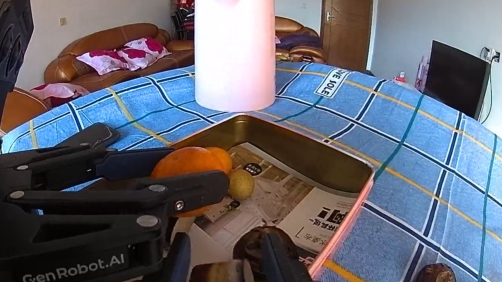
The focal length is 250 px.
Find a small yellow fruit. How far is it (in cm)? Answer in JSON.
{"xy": [241, 183], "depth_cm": 20.7}
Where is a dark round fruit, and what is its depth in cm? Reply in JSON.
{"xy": [254, 245], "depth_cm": 15.1}
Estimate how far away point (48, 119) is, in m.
0.32
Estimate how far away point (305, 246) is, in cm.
17.0
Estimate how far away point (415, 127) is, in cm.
28.5
